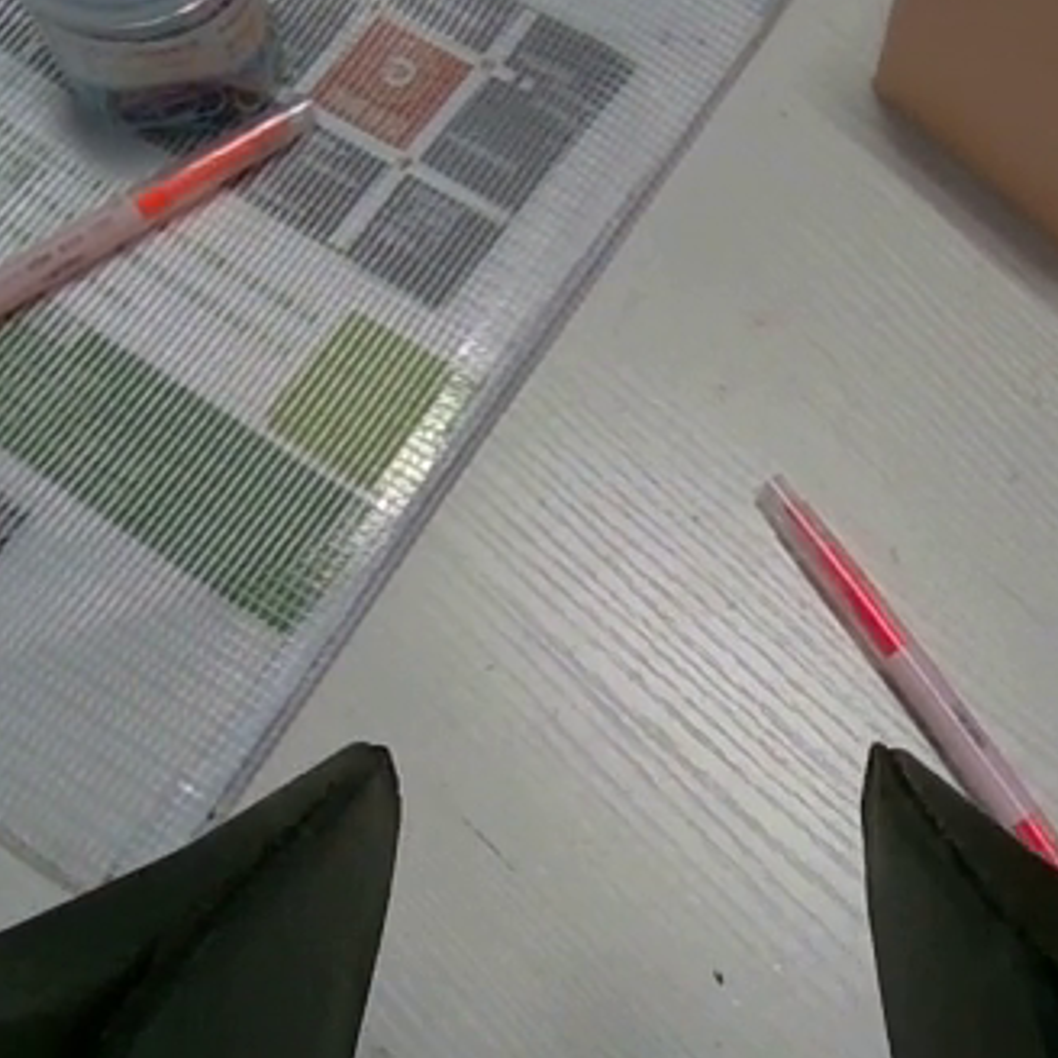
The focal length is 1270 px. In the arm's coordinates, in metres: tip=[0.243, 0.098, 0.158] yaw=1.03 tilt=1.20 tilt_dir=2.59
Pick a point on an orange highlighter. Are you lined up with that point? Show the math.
Orange highlighter: pixel (46, 266)
Spot straight below the gripper: (630, 904)
Offset right in the image ≈ -0.150 m
Offset up in the image ≈ 0.154 m
Image right, in the arm's axes = (cos(yaw), sin(yaw)) = (cos(1.03), sin(1.03)) = (0.515, 0.857)
Image up, in the arm's axes = (-sin(yaw), cos(yaw)) = (-0.857, 0.515)
Move = offset right × image right + offset up × image up = -0.150 × (0.515, 0.857) + 0.154 × (-0.857, 0.515) = (-0.209, -0.049) m
Goal = tip + move = (0.243, 0.098) + (-0.209, -0.049) = (0.034, 0.049) m
Length of the move = √((-0.209)² + (-0.049)²) = 0.215 m
Lined up (within 0.02 m)? 0.215 ≥ 0.02, so no
